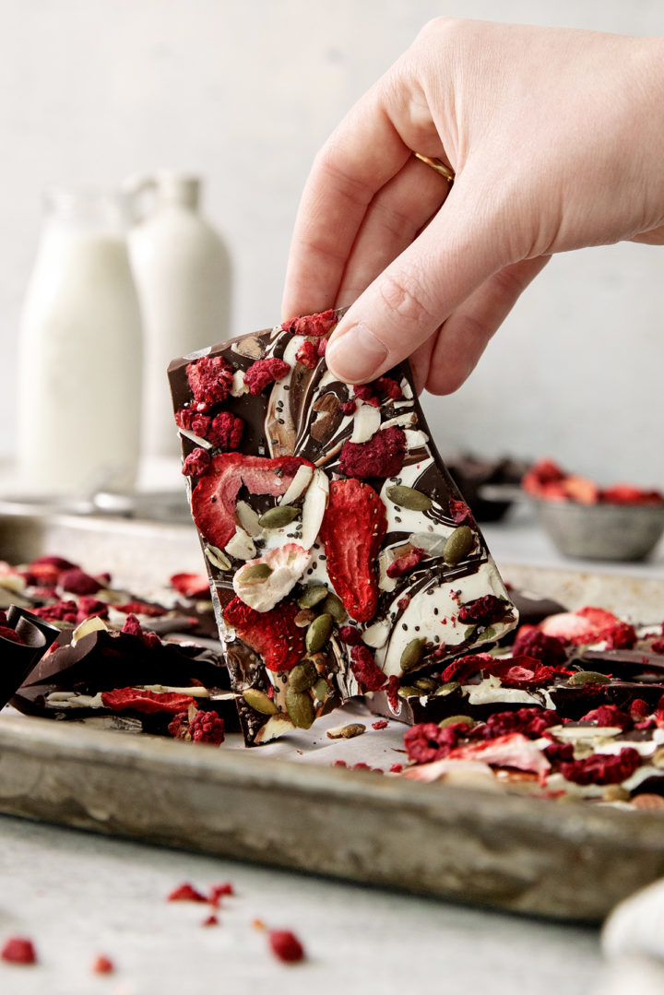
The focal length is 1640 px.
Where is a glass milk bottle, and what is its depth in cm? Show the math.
Position in the image: (80, 351)
Opposite edges: (75, 491), (84, 193)
Size in the image = √((84 − 75)² + (491 − 193)²) = 298 px
Physical size ≈ 16.9 cm
Depth = focal length × physical size ÷ size in the image = 1640 × 16.9 ÷ 298 = 93.0 cm
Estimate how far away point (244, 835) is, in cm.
42.1
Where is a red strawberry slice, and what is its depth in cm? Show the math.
Position in the image: (353, 544)
Opposite edges: (350, 479), (358, 621)
Size in the image = √((358 − 350)² + (621 − 479)²) = 142 px
Physical size ≈ 4.6 cm
Depth = focal length × physical size ÷ size in the image = 1640 × 4.6 ÷ 142 = 53.1 cm
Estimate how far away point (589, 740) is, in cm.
47.5
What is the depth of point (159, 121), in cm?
129.8
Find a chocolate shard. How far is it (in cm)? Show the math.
Position in the image: (326, 528)
Opposite edges: (249, 337), (404, 719)
Size in the image = √((404 − 249)² + (719 − 337)²) = 412 px
Physical size ≈ 13.2 cm
Depth = focal length × physical size ÷ size in the image = 1640 × 13.2 ÷ 412 = 52.5 cm
